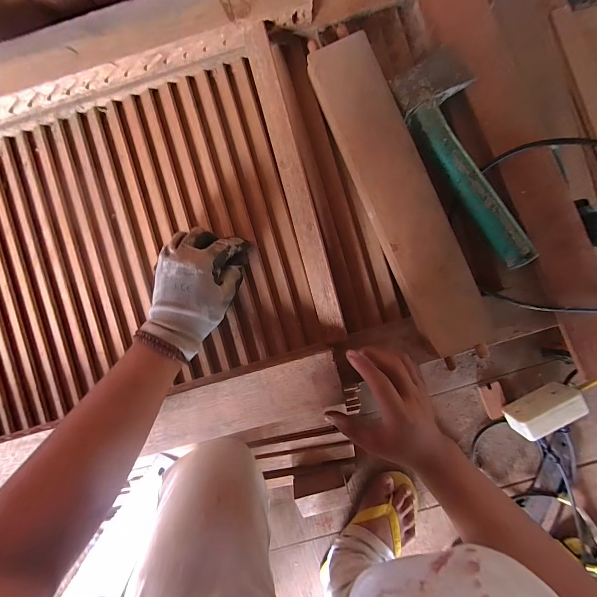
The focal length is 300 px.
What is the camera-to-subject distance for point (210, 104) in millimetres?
394

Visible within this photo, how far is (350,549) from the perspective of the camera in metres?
0.488

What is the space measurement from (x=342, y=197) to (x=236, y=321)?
0.692 feet

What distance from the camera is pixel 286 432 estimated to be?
1.649 ft

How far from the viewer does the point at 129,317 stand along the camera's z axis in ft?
1.315

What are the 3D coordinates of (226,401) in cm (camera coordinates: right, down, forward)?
(-8.2, 11.8, 34.3)

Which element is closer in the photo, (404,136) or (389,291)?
(404,136)

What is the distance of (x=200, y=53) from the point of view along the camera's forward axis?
1.210ft

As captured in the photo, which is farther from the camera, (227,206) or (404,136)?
(227,206)

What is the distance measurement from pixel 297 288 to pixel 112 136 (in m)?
0.318

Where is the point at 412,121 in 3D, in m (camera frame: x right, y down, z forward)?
(0.134, -0.208, 0.352)

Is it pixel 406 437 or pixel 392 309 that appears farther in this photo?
pixel 392 309

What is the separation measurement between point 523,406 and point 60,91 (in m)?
0.811

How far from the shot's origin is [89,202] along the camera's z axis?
400 millimetres

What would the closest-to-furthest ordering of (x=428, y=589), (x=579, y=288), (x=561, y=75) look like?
(x=428, y=589) → (x=579, y=288) → (x=561, y=75)

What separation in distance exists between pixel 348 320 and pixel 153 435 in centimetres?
27.0

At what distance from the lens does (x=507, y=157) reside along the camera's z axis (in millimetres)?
340

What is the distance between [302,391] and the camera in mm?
341

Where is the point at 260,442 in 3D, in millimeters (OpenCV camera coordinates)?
(-63, 239, 499)

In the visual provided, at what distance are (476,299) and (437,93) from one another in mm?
238

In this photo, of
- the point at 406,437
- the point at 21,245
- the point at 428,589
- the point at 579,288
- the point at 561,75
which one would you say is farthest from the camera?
the point at 561,75

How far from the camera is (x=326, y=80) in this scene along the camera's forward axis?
343 millimetres

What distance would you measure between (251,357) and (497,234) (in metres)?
0.327
